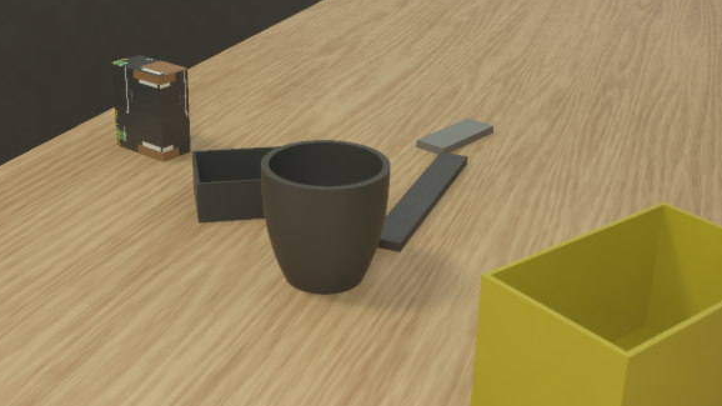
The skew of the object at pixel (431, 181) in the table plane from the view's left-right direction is 69 deg.
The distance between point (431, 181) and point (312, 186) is 18 centimetres.
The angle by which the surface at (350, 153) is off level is 89 deg.
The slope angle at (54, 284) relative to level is 0 deg.
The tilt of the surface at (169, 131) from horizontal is 90 deg.
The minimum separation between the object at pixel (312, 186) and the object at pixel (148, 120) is 16 centimetres.
